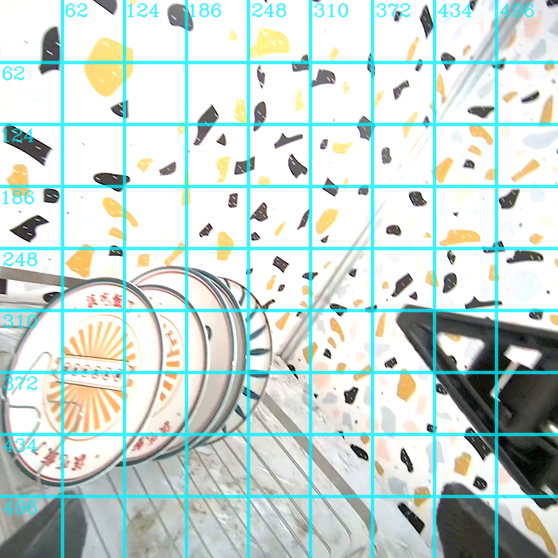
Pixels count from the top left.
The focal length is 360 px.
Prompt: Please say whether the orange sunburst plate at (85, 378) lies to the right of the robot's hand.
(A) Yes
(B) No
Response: (B) No

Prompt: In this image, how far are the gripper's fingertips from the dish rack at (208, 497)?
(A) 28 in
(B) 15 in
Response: (B) 15 in

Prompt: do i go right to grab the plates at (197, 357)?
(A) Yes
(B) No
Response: (B) No

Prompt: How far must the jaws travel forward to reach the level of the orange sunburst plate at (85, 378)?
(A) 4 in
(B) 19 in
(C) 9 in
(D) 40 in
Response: (C) 9 in

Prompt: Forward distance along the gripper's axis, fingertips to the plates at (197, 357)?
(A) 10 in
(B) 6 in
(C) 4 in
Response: (A) 10 in

